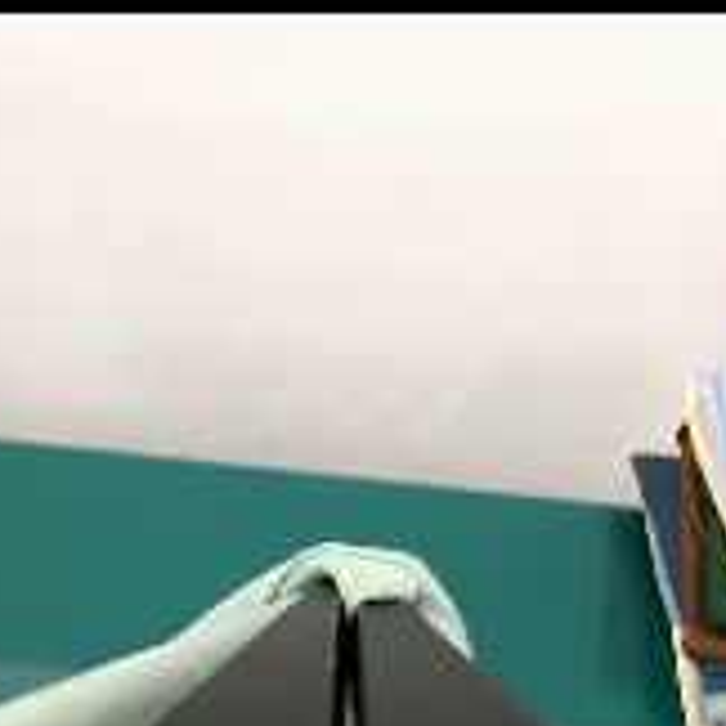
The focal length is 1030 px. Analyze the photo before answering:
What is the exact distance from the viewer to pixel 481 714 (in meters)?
0.115

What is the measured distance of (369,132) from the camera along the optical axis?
990 millimetres

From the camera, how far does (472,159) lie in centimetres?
99.7

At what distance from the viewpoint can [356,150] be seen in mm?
997

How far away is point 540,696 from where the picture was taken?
2.782 ft
